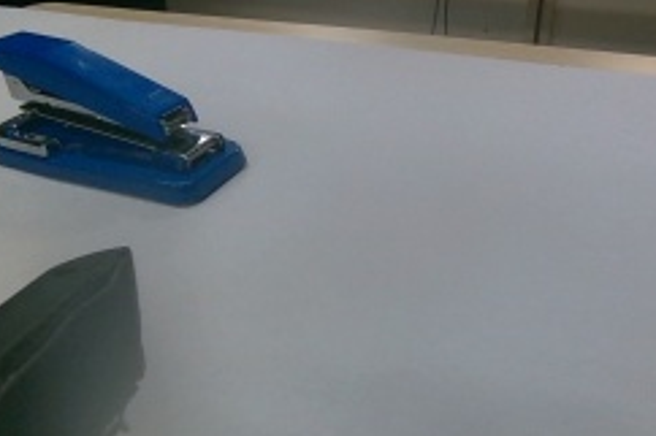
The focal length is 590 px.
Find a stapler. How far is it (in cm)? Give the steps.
Pixel: (101, 131)
Edges: (98, 185), (124, 68)
Span in the image = √((124 - 98)² + (185 - 68)²) = 120 px
Physical span ≈ 5.6 cm
Distance = focal length · physical span / span in the image = 590 · 5.6 / 120 = 27.5 cm
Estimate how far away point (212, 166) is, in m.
0.273
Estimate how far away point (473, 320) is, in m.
0.199
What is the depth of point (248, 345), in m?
0.194
